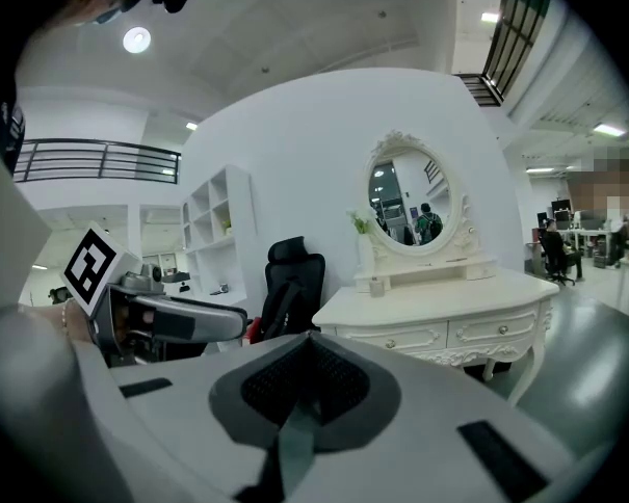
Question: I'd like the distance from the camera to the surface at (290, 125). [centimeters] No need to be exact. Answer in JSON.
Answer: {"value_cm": 110}

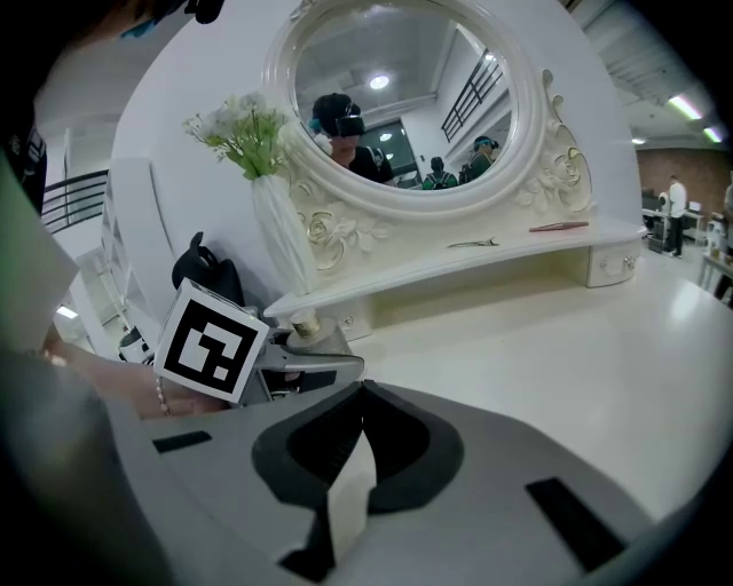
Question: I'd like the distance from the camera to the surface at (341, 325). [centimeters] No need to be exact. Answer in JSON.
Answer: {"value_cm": 27}

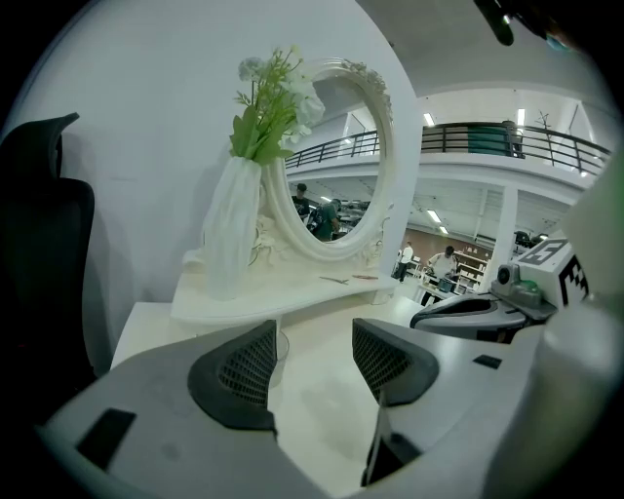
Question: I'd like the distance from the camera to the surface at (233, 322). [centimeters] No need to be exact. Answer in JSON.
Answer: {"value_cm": 18}

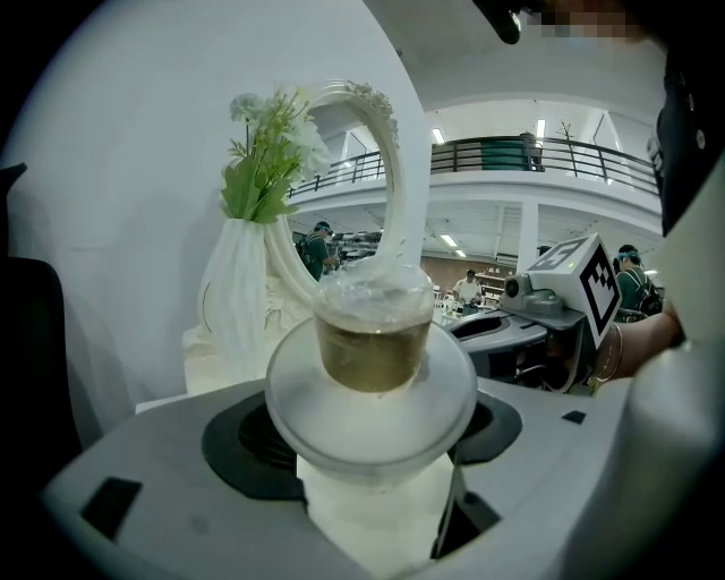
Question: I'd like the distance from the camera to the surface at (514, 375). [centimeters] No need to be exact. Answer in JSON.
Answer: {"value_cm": 9}

